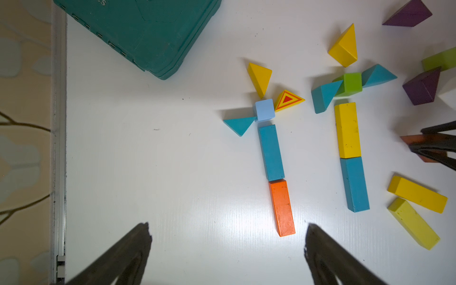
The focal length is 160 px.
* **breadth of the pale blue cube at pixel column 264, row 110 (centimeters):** 3.3
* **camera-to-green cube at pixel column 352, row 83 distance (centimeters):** 26.5
